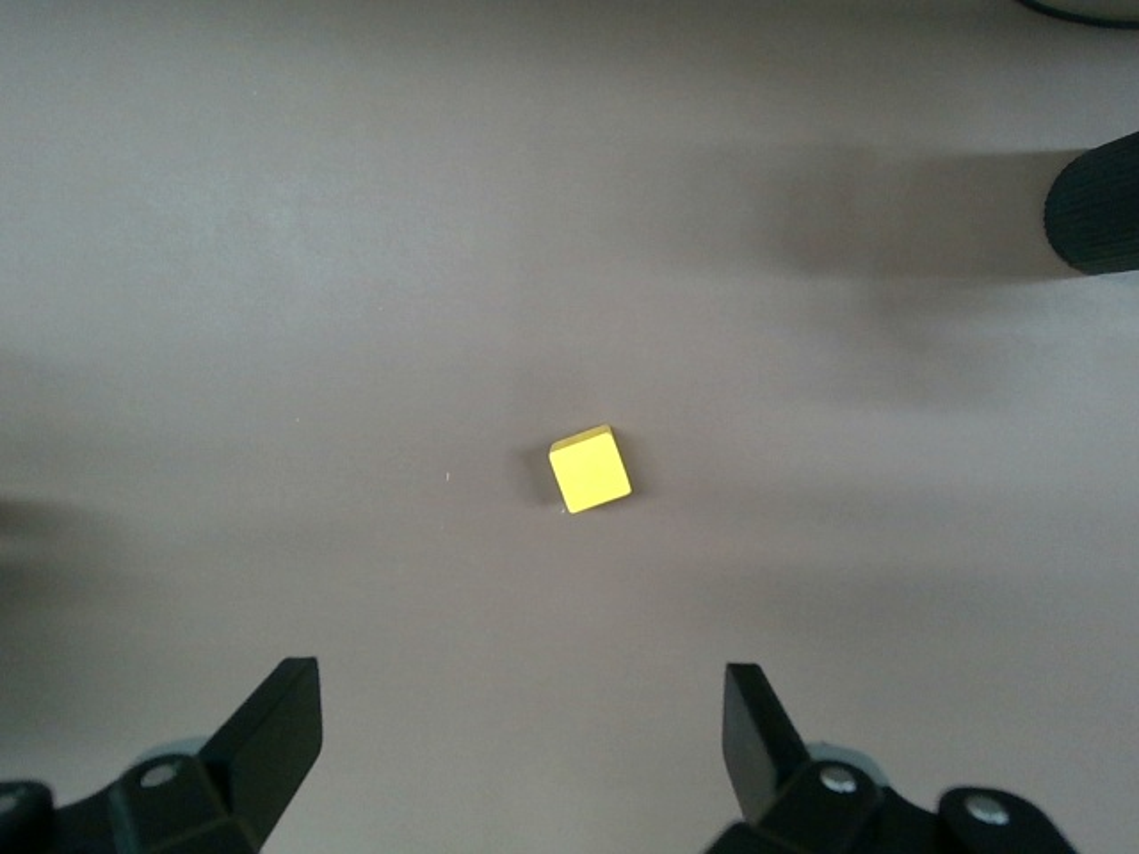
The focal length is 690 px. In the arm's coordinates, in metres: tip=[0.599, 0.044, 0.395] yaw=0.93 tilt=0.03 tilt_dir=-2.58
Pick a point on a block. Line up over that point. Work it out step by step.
Block: pixel (588, 470)
Where the gripper would land: (568, 461)
Error right in the picture ≈ 0.013 m
Error up in the picture ≈ -0.006 m
Picture right, in the arm's axes = (cos(yaw), sin(yaw)) = (cos(0.93), sin(0.93)) = (0.598, 0.802)
Picture up, in the arm's axes = (-sin(yaw), cos(yaw)) = (-0.802, 0.598)
Move = error right × picture right + error up × picture up = 0.013 × (0.598, 0.802) + (-0.006) × (-0.802, 0.598) = (0.013, 0.007) m
New position = tip + move = (0.599, 0.044) + (0.013, 0.007) = (0.612, 0.051) m
Length of the move = √(0.013² + 0.007²) = 0.015 m
Lined up already (within 0.02 m)? 0.015 < 0.02, so yes
